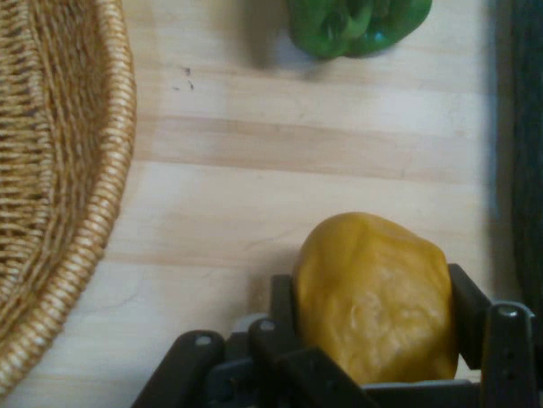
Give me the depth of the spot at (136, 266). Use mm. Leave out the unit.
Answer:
238
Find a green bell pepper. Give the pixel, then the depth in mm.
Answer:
(355, 19), 235 millimeters
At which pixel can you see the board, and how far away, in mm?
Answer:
(276, 181), 250 millimeters
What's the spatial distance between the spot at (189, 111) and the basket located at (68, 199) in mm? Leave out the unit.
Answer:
68
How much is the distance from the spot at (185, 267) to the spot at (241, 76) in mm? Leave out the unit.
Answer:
95
